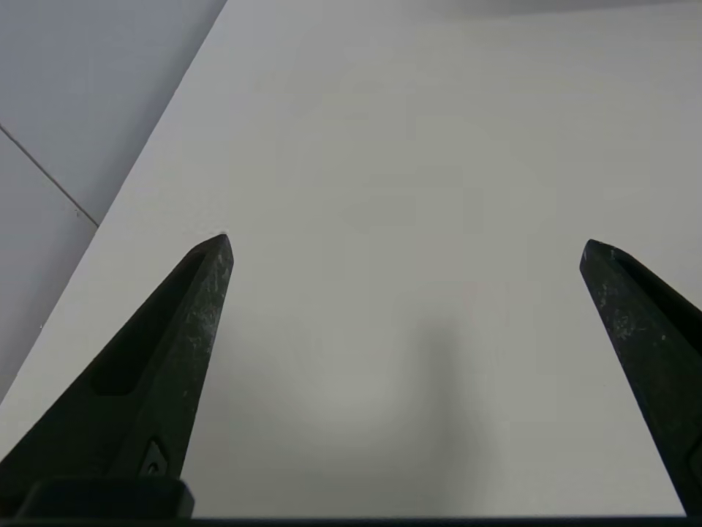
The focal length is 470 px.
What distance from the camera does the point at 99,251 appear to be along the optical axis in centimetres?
29.0

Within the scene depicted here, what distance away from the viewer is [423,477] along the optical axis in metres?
0.18

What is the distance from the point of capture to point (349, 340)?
8.75 inches

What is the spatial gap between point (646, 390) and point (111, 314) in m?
0.25

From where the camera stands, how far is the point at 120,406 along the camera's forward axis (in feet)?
0.24

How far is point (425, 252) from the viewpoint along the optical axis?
0.798ft

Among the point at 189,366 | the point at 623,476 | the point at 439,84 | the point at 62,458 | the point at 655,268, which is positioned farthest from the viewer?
the point at 439,84

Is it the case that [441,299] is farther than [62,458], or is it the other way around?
[441,299]

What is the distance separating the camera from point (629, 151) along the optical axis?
0.841 ft

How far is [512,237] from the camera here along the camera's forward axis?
0.24 metres

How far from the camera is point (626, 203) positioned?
9.32 inches

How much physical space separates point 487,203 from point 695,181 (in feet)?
0.35

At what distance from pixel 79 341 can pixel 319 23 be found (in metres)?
0.31

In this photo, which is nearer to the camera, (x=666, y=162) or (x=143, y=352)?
(x=143, y=352)

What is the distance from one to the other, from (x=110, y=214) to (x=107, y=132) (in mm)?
62

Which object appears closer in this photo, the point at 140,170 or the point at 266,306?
the point at 266,306

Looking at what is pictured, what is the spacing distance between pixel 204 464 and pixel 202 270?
0.13 m

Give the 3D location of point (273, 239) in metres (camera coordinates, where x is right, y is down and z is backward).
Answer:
(-0.043, -0.013, -0.268)

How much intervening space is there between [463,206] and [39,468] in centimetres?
22.6

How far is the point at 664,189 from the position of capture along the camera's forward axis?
23.7 centimetres

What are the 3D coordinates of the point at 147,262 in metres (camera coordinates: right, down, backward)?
(-0.117, -0.001, -0.277)

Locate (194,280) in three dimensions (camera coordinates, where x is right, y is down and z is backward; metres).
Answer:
(-0.034, 0.004, -0.103)

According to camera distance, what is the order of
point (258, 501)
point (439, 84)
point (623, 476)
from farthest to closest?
point (439, 84) > point (258, 501) > point (623, 476)
